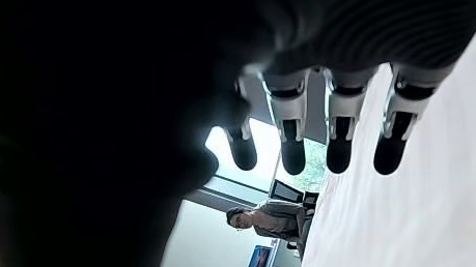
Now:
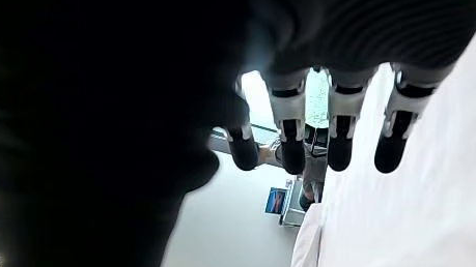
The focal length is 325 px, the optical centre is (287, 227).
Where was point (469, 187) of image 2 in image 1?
out of view
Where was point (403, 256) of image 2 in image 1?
out of view
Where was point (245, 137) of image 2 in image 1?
on the gripper
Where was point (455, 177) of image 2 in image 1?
out of view
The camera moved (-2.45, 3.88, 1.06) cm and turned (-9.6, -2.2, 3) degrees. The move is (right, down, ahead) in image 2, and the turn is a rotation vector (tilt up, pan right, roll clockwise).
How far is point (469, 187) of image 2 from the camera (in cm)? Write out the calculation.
Match in image 1: out of view, so can't triangulate
Depth ~ 28.6 cm
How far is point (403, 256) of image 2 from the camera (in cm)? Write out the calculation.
Match in image 1: out of view, so can't triangulate
Depth ~ 39.1 cm
